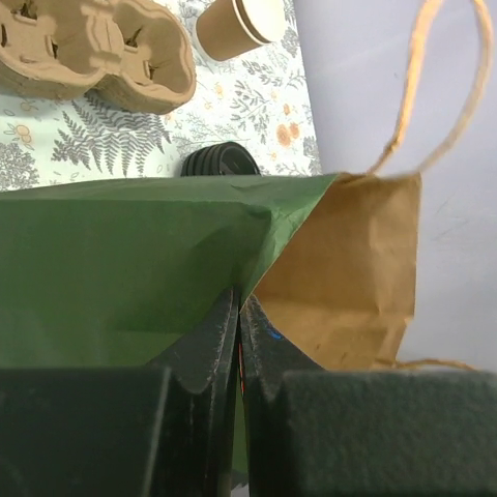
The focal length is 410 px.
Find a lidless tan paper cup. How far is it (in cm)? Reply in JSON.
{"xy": [233, 26], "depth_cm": 50.2}
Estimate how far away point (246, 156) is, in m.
0.504
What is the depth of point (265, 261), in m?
0.140
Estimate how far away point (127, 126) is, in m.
0.461
